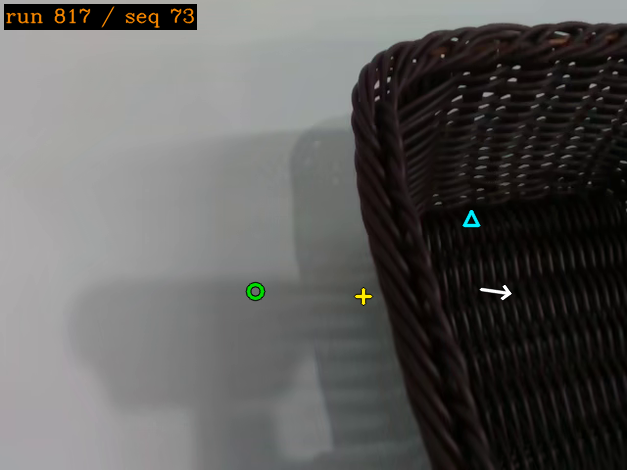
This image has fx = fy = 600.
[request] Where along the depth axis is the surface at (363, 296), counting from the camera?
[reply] The depth is 0.32 m.
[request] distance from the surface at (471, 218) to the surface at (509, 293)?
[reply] Close to 0.05 m.
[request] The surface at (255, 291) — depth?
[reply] 0.32 m or so.
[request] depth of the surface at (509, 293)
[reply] Close to 0.31 m.
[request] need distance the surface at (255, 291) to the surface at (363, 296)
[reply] About 0.06 m.
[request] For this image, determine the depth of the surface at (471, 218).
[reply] Roughly 0.33 m.
